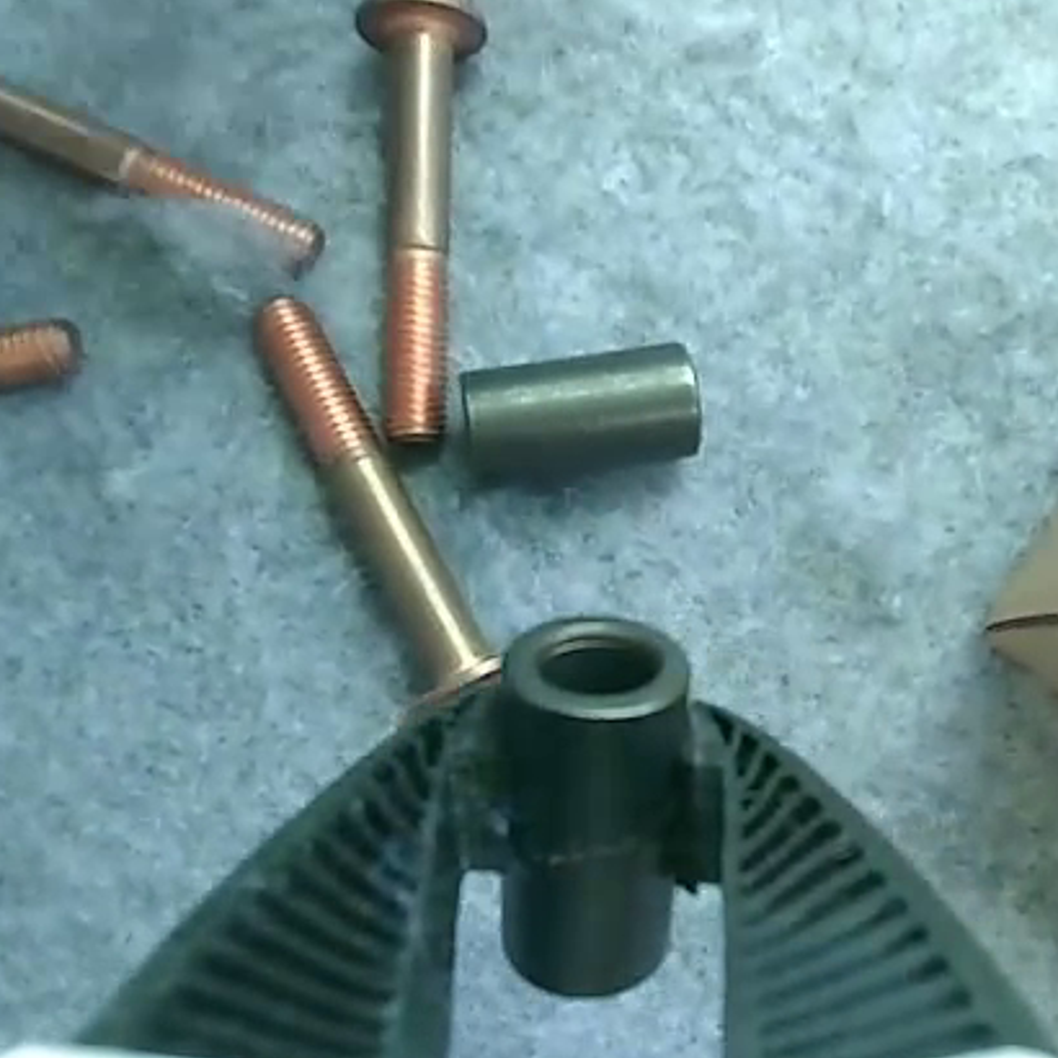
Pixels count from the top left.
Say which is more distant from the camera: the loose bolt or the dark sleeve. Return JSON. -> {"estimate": "loose bolt"}
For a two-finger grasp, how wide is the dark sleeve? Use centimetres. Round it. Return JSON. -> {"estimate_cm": 2}
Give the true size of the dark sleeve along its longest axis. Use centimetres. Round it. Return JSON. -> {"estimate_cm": 4}
